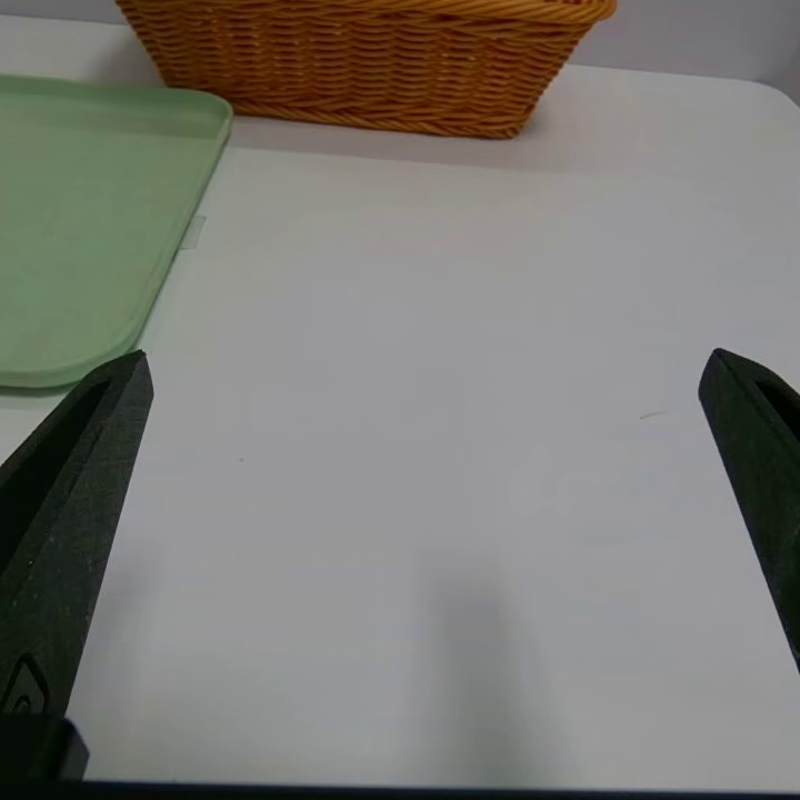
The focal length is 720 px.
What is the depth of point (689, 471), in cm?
25.2
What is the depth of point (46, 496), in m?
0.088
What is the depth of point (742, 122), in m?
0.504
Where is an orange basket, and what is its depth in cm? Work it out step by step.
Pixel: (437, 68)
Edges: (159, 68), (559, 68)
Apparent size = 559 - 159 = 400 px
Actual size ≈ 23.5 cm
Depth = focal length * actual size / apparent size = 720 * 23.5 / 400 = 42.3 cm
